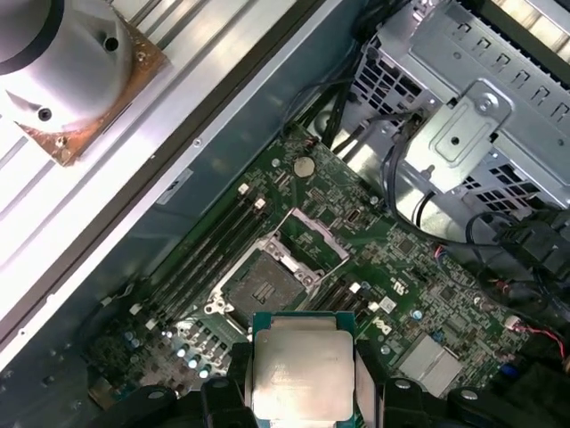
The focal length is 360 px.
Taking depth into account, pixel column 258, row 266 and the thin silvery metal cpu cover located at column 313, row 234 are 6.0cm apart.
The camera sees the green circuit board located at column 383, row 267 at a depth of 33.5cm.
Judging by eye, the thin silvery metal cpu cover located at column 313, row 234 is 33.7cm from the camera.
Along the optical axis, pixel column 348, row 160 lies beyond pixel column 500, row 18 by 9.2cm.
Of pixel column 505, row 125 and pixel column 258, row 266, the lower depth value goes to pixel column 505, row 125.
